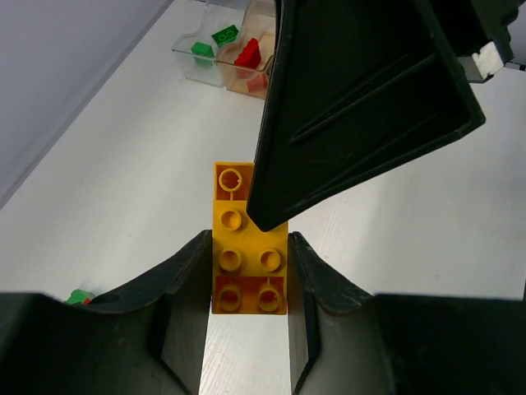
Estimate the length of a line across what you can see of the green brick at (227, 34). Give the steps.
Actual size: about 4.6 cm
Edge pixels: (215, 41), (238, 30)
Apparent size = sqrt((238 - 215)^2 + (41 - 30)^2) = 25 px
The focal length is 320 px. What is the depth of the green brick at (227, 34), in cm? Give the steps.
Distance = focal length * actual size / apparent size = 320 * 4.6 / 25 = 58.9 cm
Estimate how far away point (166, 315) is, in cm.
7.3
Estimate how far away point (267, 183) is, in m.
0.117
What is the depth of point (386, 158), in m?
0.103
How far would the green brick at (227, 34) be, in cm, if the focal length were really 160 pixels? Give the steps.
Distance = focal length * actual size / apparent size = 160 * 4.6 / 25 = 29.4 cm
